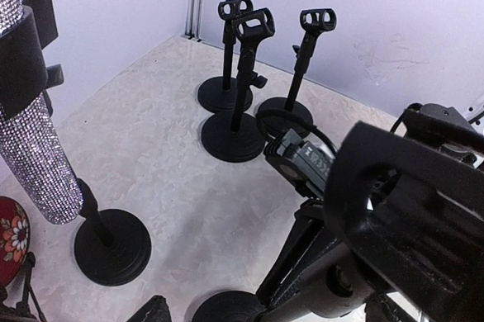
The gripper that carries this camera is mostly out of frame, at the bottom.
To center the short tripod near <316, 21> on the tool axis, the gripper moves 8.2 centimetres right and 10.8 centimetres up.
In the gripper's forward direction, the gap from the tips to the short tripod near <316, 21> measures 41.4 centimetres.
